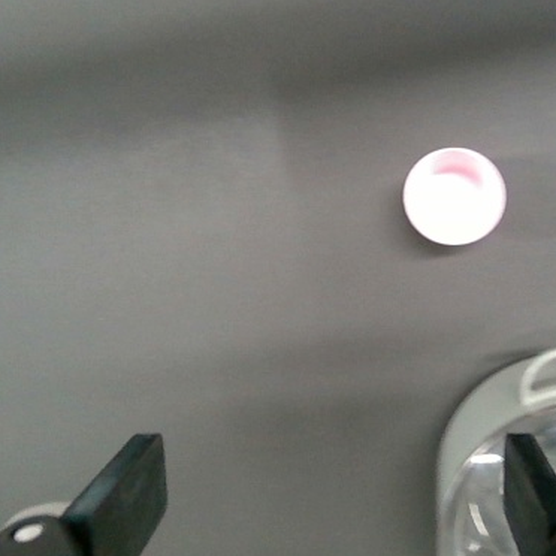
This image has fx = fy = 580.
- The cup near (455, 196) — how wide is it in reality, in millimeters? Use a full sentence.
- The breadth of the cup near (455, 196) is about 90 mm.
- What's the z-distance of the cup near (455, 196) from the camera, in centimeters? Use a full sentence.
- The cup near (455, 196) has a depth from the camera of 52 cm.
